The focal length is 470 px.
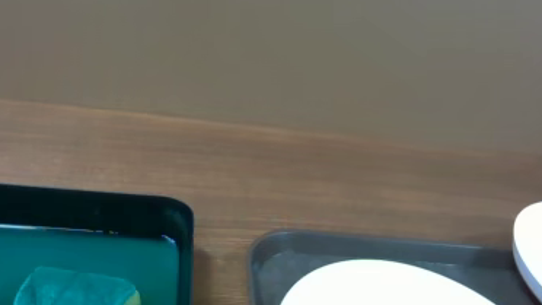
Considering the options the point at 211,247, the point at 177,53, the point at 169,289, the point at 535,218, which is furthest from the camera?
the point at 177,53

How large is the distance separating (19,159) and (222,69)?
25.3 cm

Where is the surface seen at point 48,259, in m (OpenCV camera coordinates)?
(-0.165, 0.079, 0.337)

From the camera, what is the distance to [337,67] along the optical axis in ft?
1.967

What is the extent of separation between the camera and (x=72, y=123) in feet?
1.782

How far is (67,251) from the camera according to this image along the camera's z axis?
34.6 cm

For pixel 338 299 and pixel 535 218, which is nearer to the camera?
pixel 338 299

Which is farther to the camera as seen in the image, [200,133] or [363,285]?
[200,133]

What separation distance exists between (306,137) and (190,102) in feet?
0.510

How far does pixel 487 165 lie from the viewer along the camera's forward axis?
0.638 m

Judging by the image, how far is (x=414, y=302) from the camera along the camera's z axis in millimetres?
351

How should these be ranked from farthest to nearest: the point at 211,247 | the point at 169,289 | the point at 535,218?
the point at 535,218 → the point at 211,247 → the point at 169,289

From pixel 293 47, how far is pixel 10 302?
413mm

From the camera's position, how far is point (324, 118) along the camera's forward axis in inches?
24.84

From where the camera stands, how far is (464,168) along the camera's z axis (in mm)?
616

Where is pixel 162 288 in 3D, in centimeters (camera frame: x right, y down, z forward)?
(-7.8, 9.8, 33.2)

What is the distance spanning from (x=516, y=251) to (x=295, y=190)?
8.16 inches

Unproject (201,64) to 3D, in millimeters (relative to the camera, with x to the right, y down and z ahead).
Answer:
(-85, -106, 577)

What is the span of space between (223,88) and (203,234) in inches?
9.56

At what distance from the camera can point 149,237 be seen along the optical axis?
0.376 meters

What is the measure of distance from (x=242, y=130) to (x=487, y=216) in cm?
29.9

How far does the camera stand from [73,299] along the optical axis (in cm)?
26.7
